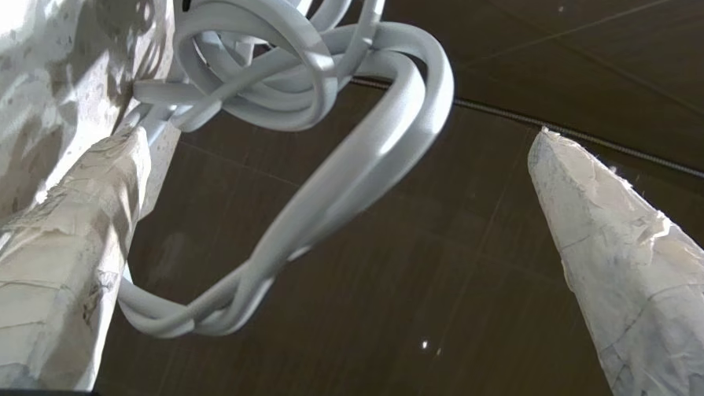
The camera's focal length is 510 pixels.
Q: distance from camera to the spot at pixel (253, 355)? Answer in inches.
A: 37.7 in
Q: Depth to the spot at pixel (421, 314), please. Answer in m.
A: 1.010 m
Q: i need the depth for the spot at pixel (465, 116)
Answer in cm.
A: 98.4 cm
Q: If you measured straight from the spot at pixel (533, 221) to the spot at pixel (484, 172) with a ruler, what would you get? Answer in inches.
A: 5.7 in
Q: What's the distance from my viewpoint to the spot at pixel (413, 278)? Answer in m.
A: 1.000 m
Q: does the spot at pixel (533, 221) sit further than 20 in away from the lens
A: Yep
